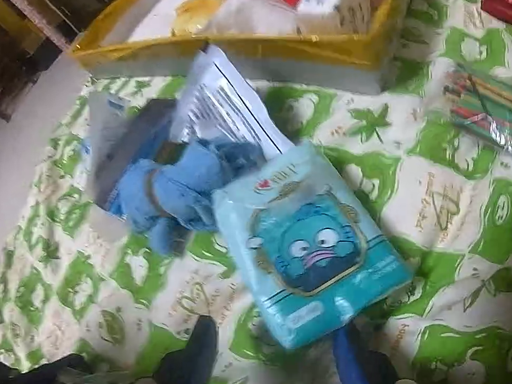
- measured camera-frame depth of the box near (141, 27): 28.4 cm
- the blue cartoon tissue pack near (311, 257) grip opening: 5.4 cm
